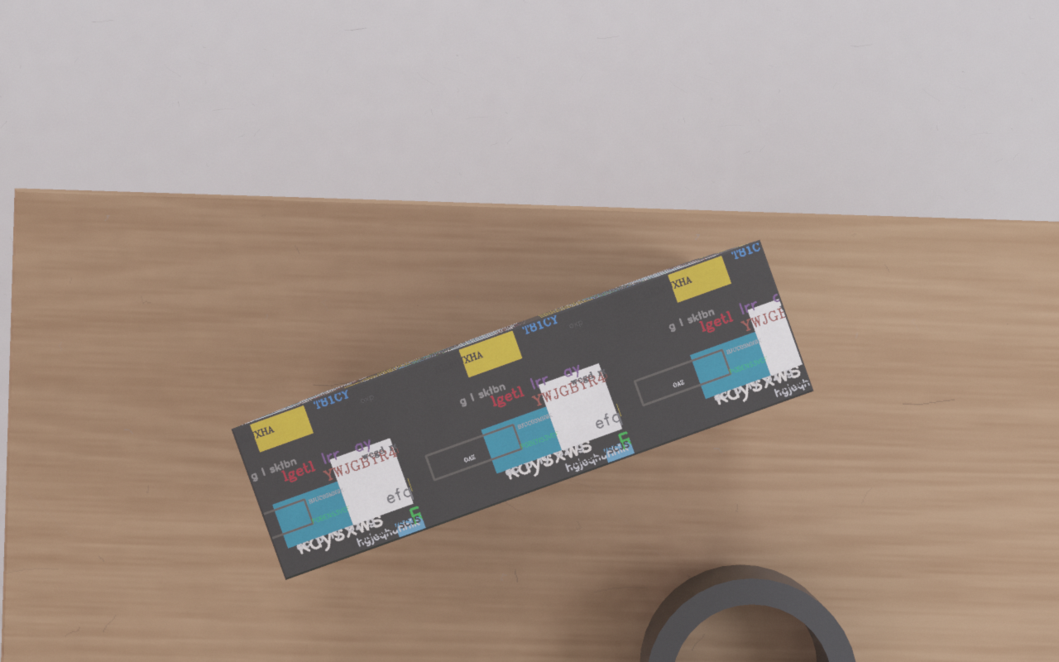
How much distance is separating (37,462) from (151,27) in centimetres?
79.3

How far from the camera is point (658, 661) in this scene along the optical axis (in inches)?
34.59

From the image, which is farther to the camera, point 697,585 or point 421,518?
point 697,585

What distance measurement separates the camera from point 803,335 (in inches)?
36.42

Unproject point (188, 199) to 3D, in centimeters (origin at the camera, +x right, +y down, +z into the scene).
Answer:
(-16.9, -6.5, 92.4)

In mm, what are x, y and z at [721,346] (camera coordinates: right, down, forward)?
(67, 5, 654)

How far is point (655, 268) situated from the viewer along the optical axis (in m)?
0.925

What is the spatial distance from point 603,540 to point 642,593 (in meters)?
0.033

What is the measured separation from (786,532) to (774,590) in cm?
5.4

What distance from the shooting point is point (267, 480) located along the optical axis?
654 mm

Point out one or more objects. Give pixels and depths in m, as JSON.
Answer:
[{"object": "box", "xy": [522, 408], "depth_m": 0.654}]

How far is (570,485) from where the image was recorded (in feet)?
3.037

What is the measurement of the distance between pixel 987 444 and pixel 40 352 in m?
0.472

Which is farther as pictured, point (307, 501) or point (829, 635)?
point (829, 635)

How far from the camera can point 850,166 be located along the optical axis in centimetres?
164.2

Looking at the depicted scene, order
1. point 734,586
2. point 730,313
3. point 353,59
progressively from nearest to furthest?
point 730,313
point 734,586
point 353,59

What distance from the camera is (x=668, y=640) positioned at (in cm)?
87.9

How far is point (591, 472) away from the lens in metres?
0.926
